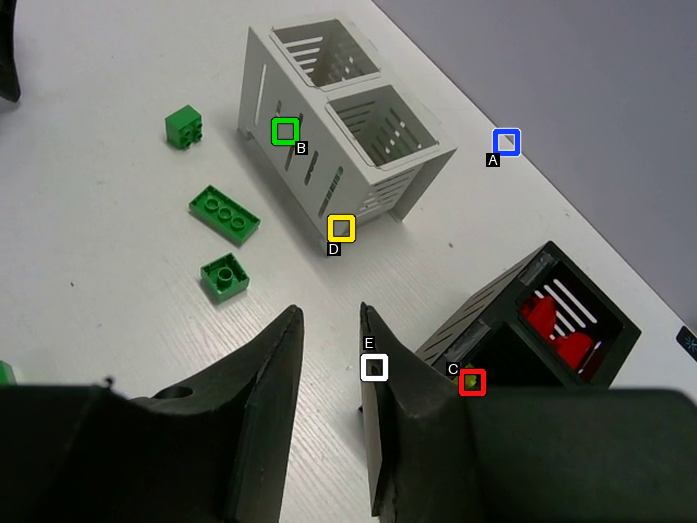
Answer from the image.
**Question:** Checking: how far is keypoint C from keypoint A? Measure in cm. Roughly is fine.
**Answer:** 41 centimeters

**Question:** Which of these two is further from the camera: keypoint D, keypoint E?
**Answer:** Keypoint D

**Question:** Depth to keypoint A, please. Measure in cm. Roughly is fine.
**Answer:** 62 centimeters

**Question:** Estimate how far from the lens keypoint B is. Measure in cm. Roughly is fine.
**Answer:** 40 centimeters

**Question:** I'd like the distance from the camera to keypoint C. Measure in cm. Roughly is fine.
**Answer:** 34 centimeters

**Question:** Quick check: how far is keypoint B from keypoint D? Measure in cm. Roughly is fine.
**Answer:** 11 centimeters

